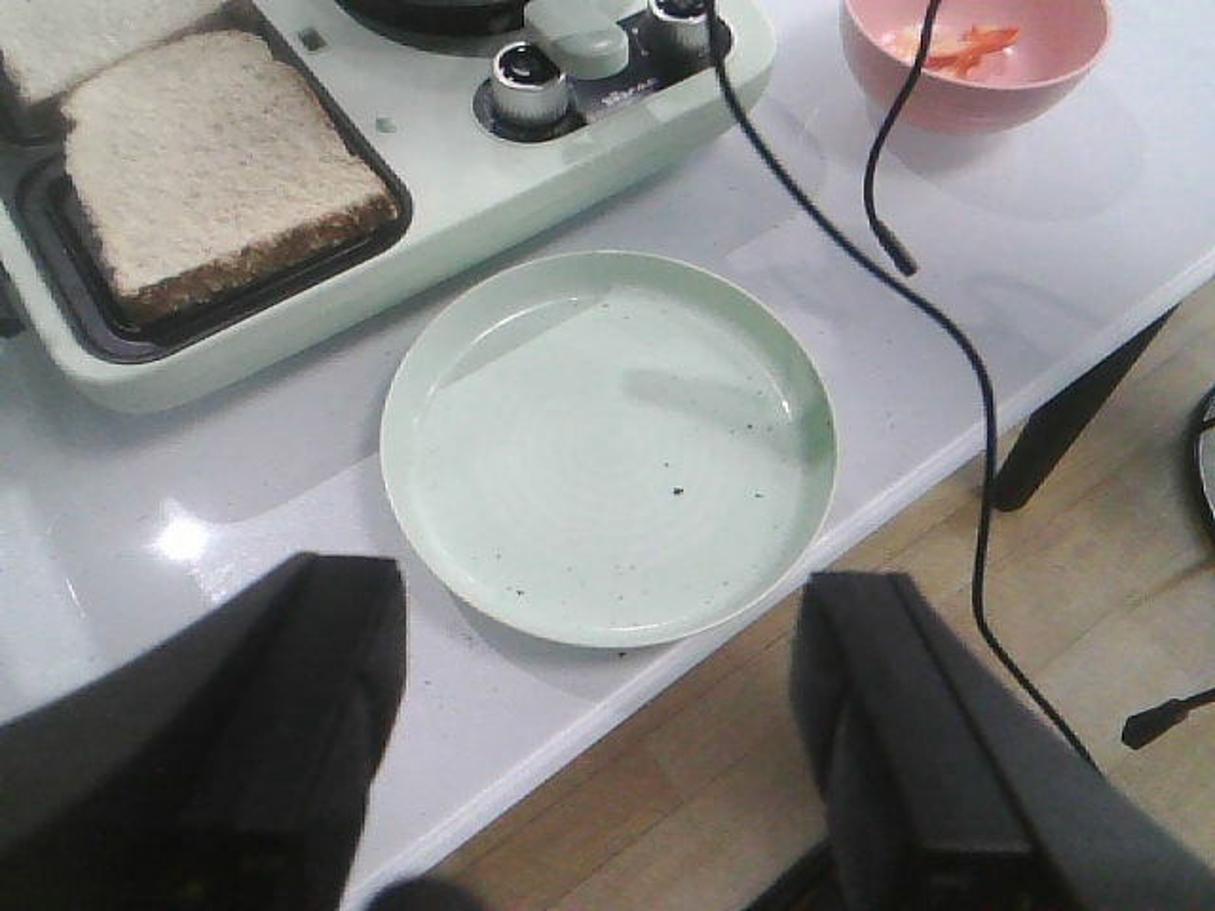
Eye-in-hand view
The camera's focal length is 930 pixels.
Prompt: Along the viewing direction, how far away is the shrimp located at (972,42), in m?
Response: 0.501 meters

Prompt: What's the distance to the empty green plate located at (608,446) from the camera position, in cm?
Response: 39.2 centimeters

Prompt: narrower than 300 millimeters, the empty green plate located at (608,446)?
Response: yes

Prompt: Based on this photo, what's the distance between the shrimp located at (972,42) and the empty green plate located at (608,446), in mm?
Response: 308 millimeters

